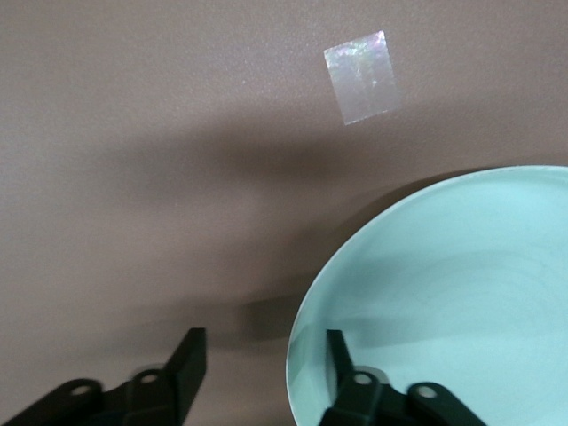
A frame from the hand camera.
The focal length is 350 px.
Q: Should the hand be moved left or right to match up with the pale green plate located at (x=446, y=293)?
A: right
